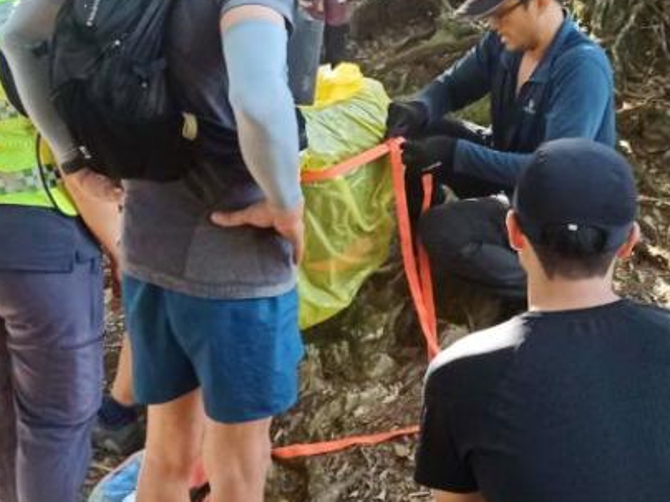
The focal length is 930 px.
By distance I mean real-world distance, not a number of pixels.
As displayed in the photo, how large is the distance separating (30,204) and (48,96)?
0.57 m

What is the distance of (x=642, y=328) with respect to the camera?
1848 millimetres

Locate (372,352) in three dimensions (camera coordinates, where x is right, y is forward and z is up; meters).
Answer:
(0.16, 3.95, -0.42)

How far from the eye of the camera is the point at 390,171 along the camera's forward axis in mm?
3604

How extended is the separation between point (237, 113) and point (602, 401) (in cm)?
92

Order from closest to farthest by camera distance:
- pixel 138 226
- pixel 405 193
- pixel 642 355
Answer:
pixel 642 355, pixel 138 226, pixel 405 193

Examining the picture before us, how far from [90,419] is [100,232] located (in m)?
0.63

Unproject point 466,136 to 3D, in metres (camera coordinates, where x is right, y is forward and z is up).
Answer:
(0.55, 3.78, 0.47)

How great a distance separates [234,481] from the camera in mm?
2304

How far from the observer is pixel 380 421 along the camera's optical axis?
3.68m

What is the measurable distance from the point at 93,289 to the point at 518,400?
5.41ft

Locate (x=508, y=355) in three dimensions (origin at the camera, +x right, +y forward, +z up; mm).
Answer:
(351, 1874, -209)

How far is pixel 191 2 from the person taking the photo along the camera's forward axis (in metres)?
1.93

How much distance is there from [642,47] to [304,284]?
280 cm

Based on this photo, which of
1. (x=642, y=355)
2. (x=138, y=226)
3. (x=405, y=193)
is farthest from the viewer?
(x=405, y=193)

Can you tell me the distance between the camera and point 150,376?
7.77 ft

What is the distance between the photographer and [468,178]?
3.60 m

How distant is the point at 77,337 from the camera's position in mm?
2974

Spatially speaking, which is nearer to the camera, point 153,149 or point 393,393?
point 153,149

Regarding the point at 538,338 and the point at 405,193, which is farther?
the point at 405,193

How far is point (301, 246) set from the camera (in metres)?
2.20

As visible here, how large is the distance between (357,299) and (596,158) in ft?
7.37

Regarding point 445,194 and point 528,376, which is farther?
point 445,194
